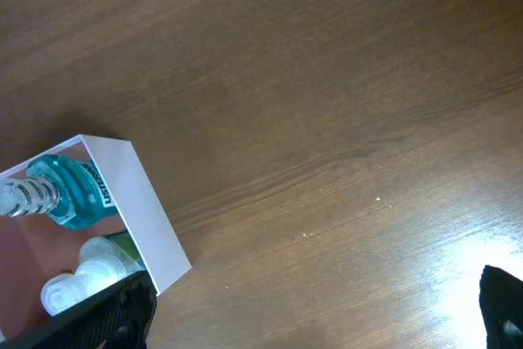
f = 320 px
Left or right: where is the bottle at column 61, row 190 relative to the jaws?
left
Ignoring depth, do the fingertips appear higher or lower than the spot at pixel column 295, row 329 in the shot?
higher
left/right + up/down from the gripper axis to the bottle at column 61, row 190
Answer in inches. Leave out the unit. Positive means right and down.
[-8.9, 2.4]
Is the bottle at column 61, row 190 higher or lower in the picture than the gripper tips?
higher
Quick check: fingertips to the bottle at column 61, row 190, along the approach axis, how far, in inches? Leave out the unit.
7.1
